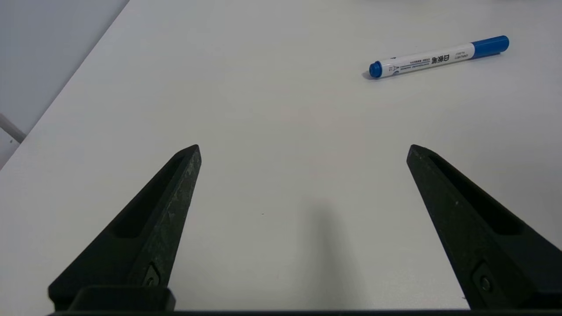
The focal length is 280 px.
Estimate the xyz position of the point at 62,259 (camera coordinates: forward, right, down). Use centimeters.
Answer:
(18.3, -14.2, 6.5)

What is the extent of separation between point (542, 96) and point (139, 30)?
480 mm

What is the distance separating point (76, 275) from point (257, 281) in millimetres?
114

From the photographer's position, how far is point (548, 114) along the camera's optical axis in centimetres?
22.7

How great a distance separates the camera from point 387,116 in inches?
9.54

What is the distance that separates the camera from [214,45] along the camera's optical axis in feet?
1.164

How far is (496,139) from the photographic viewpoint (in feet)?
0.707

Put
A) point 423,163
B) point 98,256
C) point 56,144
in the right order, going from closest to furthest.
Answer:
point 98,256 < point 423,163 < point 56,144

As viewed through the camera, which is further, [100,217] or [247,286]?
[100,217]

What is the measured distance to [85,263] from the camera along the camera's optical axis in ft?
0.217

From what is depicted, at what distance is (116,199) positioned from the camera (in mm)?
211

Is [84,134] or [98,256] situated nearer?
[98,256]

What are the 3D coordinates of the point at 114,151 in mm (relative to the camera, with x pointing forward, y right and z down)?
(245, -145, -8)

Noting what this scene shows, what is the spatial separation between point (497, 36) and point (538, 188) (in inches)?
8.33

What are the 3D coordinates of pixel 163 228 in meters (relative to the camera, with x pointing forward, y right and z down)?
(0.083, -0.034, 0.020)

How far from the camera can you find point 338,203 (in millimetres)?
192

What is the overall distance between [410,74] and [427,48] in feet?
0.190

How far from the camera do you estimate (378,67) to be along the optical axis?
0.268 m

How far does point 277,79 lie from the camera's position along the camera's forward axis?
0.294m

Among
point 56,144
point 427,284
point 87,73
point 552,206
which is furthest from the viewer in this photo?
point 87,73

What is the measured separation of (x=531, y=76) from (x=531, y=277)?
0.285m

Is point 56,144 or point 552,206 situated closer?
point 552,206

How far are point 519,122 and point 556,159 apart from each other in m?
0.040
